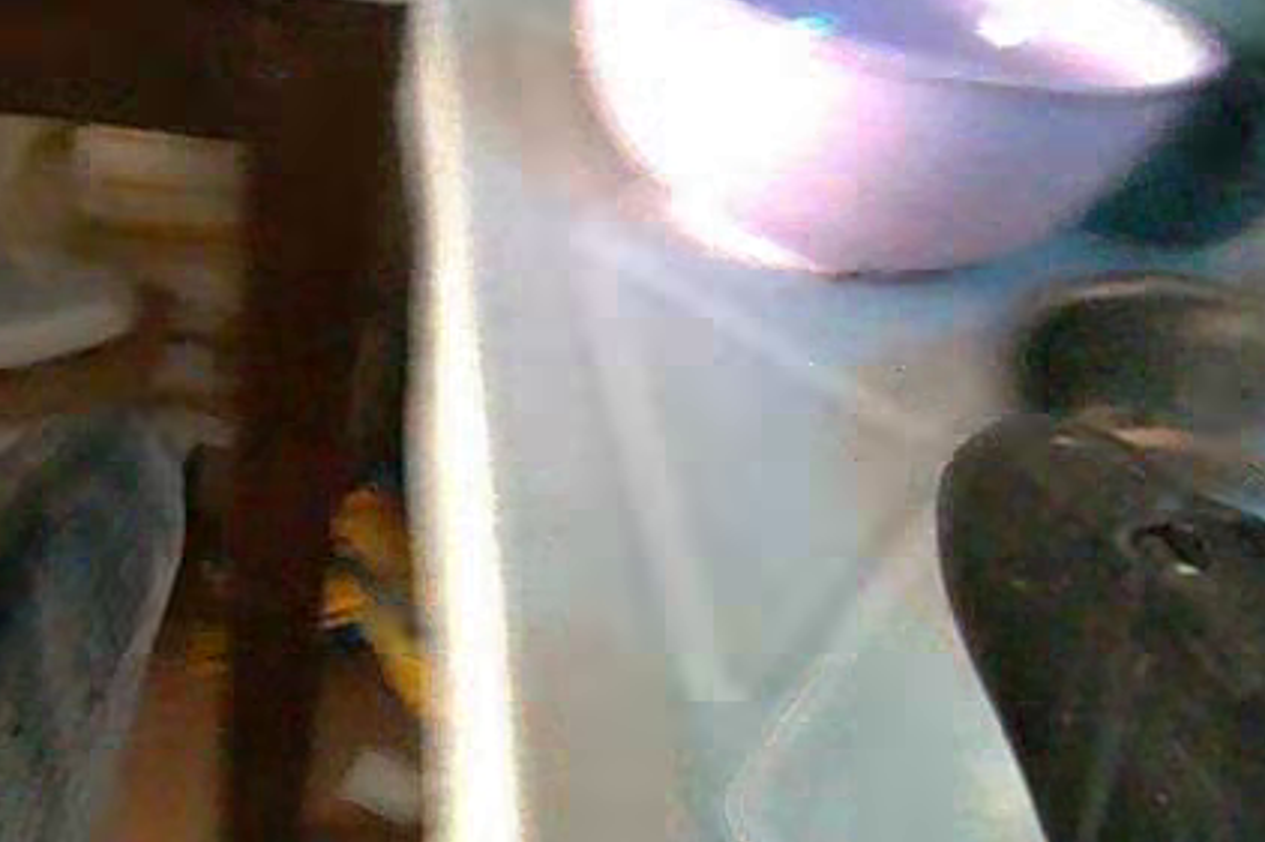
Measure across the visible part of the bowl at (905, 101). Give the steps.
True span ≈ 12.4 cm
Edges: (581, 41), (1146, 147)
Span in pixels = √((1146 - 581)² + (147 - 41)²) = 575 px
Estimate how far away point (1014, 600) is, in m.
0.09
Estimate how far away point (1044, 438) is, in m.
0.09
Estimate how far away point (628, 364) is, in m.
0.24
